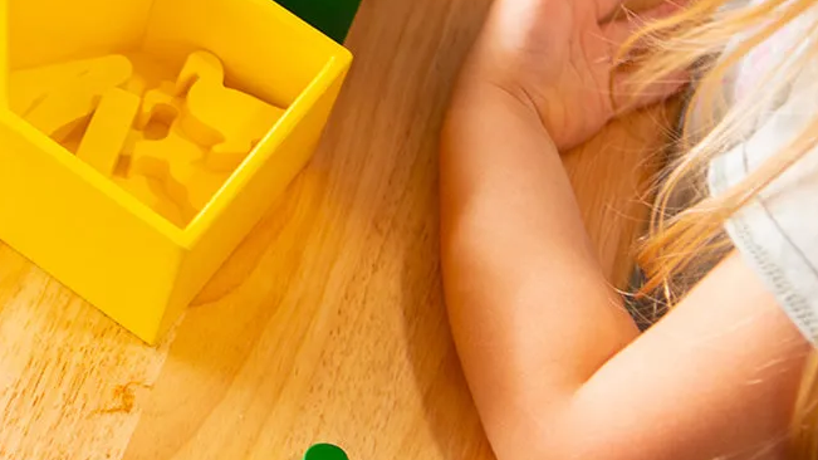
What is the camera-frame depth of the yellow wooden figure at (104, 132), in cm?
66.4
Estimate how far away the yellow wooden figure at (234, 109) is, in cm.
67.1
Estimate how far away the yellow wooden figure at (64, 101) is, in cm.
67.5
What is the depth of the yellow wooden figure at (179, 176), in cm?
66.2
